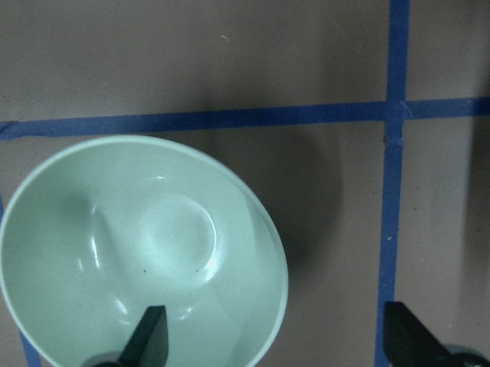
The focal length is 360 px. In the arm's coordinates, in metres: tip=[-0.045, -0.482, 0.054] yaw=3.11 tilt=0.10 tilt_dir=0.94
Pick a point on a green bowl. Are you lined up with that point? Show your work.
Green bowl: at (125, 225)
Going straight down, the gripper lands at: (272, 306)
Gap right in the picture ≈ -0.086 m
Gap up in the picture ≈ 0.025 m
Picture right, in the arm's axes = (cos(yaw), sin(yaw)) = (cos(3.11), sin(3.11)) = (-1.000, 0.032)
Picture up, in the arm's axes = (-sin(yaw), cos(yaw)) = (-0.032, -1.000)
Move = gap right * picture right + gap up * picture up = -0.086 * (-1.000, 0.032) + 0.025 * (-0.032, -1.000) = (0.085, -0.028) m
New position = tip + move = (-0.045, -0.482) + (0.085, -0.028) = (0.040, -0.510) m
Distance to move = sqrt(0.085^2 + (-0.028)^2) = 0.089 m
Lined up (within 0.02 m)? 0.089 >= 0.02, so no
